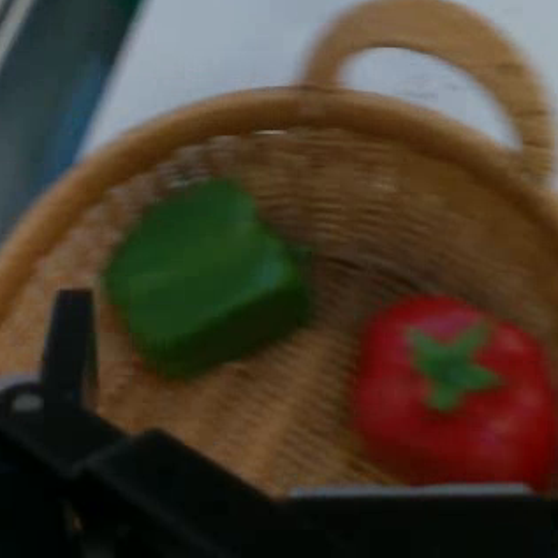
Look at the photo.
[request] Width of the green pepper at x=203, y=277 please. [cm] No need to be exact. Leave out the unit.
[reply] 7
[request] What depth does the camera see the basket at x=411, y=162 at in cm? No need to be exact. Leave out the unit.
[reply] 43
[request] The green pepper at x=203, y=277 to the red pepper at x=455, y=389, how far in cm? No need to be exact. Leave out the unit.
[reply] 10
